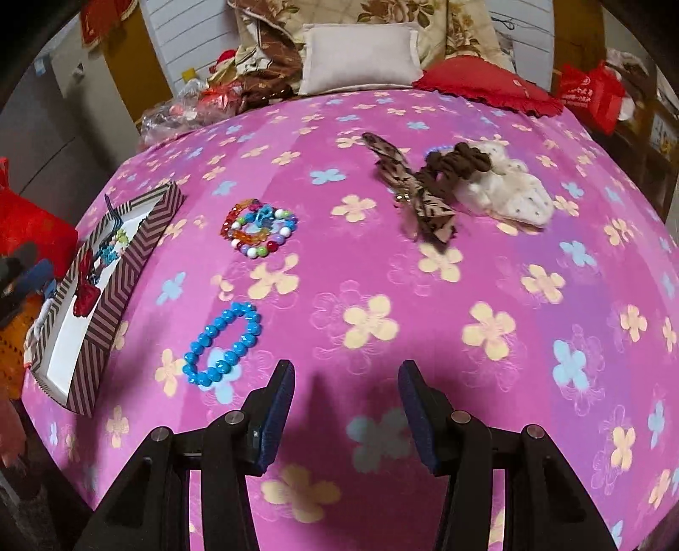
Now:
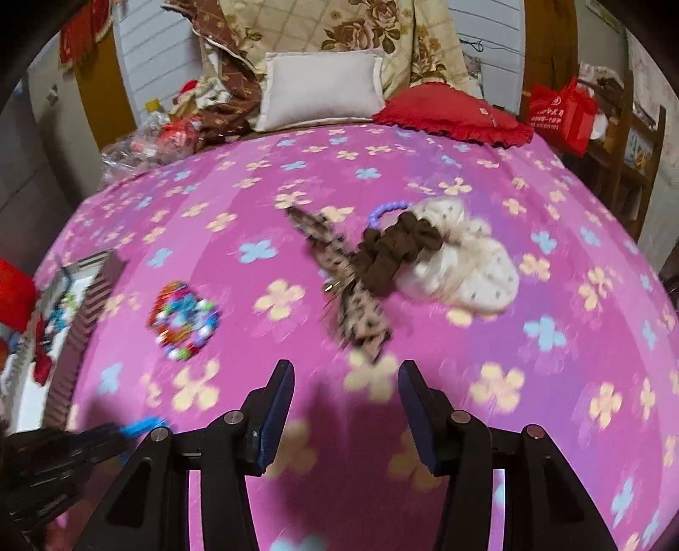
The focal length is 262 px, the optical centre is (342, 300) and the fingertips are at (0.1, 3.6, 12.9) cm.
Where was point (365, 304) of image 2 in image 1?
[435, 201]
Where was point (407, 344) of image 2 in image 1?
[468, 243]
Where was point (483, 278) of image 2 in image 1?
[525, 199]
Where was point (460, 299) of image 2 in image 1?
[507, 213]
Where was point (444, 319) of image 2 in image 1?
[495, 229]
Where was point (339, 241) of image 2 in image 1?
[406, 164]
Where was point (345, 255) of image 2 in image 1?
[412, 174]
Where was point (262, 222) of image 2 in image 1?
[327, 157]
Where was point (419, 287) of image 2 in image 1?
[474, 201]
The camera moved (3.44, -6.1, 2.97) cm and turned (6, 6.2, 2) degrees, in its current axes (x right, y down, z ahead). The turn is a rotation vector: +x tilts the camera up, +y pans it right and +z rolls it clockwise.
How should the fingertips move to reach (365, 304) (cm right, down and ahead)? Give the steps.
Match in image 1: (435, 201)
Lens distortion: too large to triangulate
Depth ≈ 16.8 cm
Right of the camera = (x − centre x) × depth / focal length = (365 − 342) × 16.8 / 262 = 1.5 cm
Down from the camera = (y − centre y) × depth / focal length = (304 − 300) × 16.8 / 262 = 0.3 cm
Offset = (right, down, depth) − fingertips = (1.5, 0.3, 16.8) − (0.1, 3.6, 12.9) = (1.4, -3.3, 3.9) cm
Between the fingers? no
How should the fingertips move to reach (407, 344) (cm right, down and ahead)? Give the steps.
Match in image 1: (468, 243)
Lens distortion: too large to triangulate
Depth ≈ 18.0 cm
Right of the camera ≈ 4.6 cm
Down from the camera ≈ 3.1 cm
Offset = (right, down, depth) − fingertips = (4.6, 3.1, 18.0) − (0.1, 3.6, 12.9) = (4.5, -0.5, 5.1) cm
Between the fingers? no
